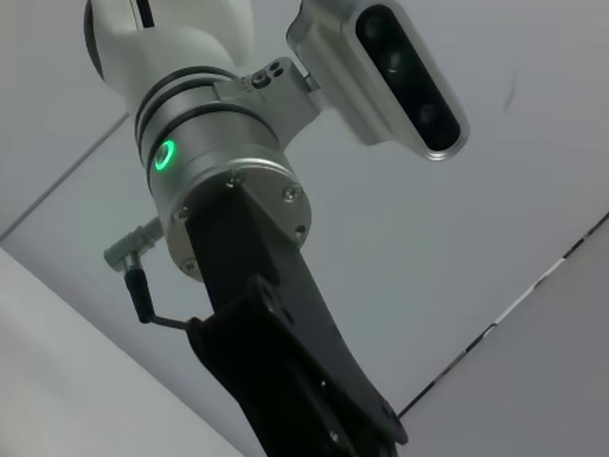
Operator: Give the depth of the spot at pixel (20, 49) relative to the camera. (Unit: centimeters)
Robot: ~71.7 cm
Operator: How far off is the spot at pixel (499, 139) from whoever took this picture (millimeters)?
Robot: ~854 mm
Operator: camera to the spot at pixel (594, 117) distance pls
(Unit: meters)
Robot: ~0.876 m
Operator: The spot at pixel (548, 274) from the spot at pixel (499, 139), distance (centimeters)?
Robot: ~16.2 cm
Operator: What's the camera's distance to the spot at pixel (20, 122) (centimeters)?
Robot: ~73.4 cm
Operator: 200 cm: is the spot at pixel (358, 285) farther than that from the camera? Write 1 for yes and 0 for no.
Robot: 0
